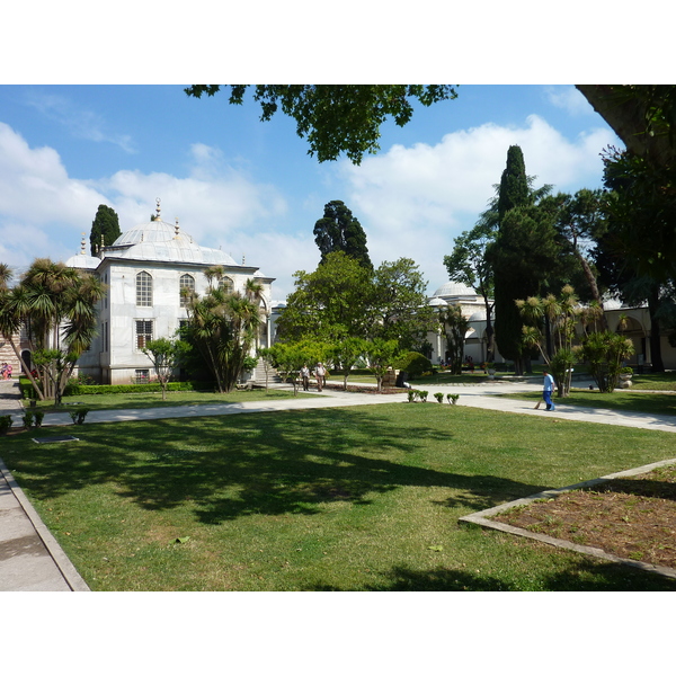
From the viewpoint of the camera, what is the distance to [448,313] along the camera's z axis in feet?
122

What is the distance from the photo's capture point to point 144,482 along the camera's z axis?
760 centimetres

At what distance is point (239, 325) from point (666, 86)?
24226mm

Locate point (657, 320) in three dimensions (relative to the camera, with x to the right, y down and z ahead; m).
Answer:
(19.60, -1.07, 32.12)

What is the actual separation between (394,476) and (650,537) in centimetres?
366

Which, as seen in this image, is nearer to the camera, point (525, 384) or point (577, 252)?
point (525, 384)

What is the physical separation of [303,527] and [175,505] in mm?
1891

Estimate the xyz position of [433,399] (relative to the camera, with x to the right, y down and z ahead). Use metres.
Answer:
(3.72, 2.40, 20.45)

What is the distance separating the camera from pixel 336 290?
1494 inches

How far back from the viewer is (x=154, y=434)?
1242 cm

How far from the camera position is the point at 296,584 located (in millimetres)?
4020

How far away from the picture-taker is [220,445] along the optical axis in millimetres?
10680

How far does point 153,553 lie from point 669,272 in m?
4.88

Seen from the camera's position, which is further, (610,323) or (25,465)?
(610,323)

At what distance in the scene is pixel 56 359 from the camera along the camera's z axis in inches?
826

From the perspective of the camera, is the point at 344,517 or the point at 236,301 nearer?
the point at 344,517

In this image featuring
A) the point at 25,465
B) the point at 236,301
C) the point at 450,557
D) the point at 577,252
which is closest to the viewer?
the point at 450,557

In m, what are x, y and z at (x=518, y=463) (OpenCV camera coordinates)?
(2.92, 2.03, 8.47)

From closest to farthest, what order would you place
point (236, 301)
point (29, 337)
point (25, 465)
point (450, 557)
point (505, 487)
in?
point (450, 557) < point (505, 487) < point (25, 465) < point (29, 337) < point (236, 301)

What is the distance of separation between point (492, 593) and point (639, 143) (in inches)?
154

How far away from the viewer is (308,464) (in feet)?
28.5

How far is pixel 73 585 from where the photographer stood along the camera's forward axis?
13.3 feet

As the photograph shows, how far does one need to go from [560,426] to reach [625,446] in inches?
110
